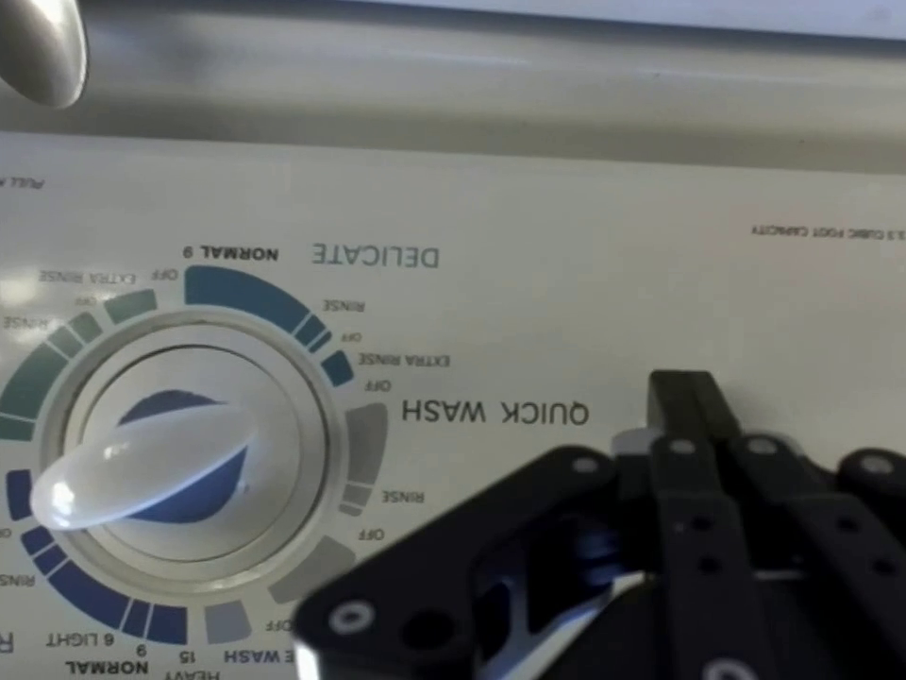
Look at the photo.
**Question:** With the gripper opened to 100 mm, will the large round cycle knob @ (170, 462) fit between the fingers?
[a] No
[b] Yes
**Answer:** b

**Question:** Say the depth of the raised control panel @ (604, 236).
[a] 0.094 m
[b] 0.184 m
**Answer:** b

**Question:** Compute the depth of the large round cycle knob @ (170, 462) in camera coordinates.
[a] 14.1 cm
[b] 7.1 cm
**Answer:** a

